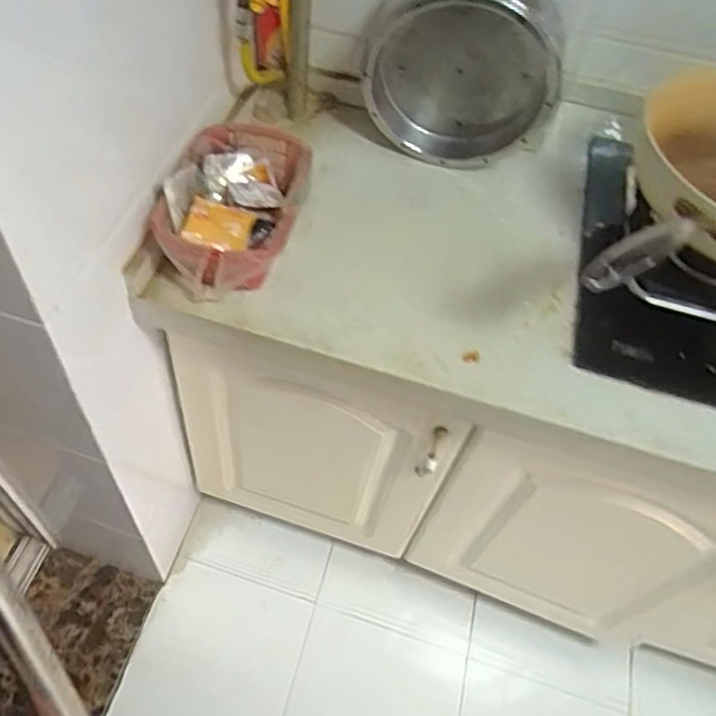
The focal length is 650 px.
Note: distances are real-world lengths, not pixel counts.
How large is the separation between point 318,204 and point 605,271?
0.405 m

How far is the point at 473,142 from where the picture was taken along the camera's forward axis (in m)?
0.868

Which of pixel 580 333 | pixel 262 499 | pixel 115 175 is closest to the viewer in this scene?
pixel 115 175

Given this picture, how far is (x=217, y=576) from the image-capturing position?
51.61 inches

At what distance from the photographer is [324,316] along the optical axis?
728 mm

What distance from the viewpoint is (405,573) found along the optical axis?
1342 mm

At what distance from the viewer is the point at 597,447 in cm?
69.9

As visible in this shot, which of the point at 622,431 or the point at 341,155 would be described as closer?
the point at 622,431

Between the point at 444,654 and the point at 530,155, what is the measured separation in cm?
93.0

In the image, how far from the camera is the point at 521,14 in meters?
0.701

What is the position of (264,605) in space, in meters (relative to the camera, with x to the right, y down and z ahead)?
(-0.185, 0.477, 1.309)

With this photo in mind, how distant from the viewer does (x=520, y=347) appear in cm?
73.7

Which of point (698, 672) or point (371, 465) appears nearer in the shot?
point (371, 465)

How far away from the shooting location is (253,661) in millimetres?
1258

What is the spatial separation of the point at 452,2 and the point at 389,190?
24.5 cm

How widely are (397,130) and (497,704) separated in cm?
103.6

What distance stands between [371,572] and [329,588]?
8.9 cm

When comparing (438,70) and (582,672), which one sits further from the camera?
(582,672)

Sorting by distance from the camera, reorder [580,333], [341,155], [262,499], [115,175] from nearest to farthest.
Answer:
1. [115,175]
2. [580,333]
3. [341,155]
4. [262,499]

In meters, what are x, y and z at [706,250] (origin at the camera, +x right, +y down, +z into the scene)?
(0.355, -0.112, 0.680)

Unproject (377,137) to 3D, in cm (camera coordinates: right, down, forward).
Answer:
(2.7, -30.9, 88.2)

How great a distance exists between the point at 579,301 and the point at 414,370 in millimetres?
222

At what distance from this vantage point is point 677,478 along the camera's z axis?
0.699 m
